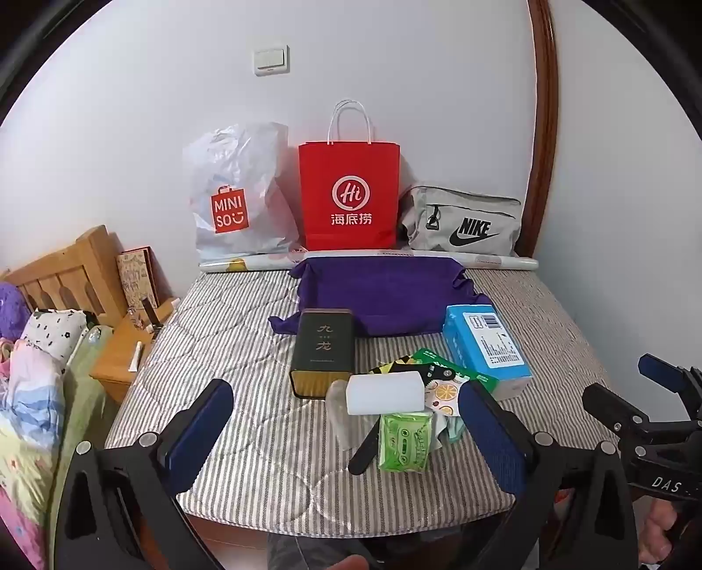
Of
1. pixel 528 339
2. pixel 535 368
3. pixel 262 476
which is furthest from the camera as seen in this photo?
pixel 528 339

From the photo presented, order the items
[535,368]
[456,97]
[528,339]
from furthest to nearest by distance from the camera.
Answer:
[456,97] → [528,339] → [535,368]

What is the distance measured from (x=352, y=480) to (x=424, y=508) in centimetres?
8.9

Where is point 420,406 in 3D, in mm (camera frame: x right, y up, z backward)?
(76, -104, -255)

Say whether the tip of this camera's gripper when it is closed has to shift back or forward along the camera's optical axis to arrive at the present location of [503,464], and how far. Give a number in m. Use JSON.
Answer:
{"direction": "back", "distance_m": 0.068}

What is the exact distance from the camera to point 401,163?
64.8 centimetres

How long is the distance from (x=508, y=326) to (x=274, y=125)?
64.9 cm

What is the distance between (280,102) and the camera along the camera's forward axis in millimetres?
522

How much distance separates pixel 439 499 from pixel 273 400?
0.248 meters

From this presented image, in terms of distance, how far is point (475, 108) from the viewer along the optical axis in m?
0.542

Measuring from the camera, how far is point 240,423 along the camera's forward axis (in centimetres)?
31.0

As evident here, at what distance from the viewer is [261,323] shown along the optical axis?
467mm

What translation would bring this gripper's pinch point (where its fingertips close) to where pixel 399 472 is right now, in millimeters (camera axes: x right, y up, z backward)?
(57, -148, -120)

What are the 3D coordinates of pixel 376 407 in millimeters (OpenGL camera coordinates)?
(30, -105, -260)

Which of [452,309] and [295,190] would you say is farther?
[295,190]

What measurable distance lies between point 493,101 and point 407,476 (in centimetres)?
89.5

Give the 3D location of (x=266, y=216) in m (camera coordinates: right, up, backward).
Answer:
(-0.174, 0.192, -0.547)

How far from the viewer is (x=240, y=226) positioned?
0.541m

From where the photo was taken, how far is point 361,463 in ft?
0.885

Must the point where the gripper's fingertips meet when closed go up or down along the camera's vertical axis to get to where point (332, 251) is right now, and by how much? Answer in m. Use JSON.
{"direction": "up", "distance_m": 0.154}

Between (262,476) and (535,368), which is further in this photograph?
(535,368)

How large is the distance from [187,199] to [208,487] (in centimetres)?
73.1

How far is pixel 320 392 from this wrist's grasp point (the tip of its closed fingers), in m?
0.222

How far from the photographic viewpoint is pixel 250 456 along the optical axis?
275 mm

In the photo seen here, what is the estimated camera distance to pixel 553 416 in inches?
11.63

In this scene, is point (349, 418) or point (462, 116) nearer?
point (349, 418)

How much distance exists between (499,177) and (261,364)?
2.691 feet
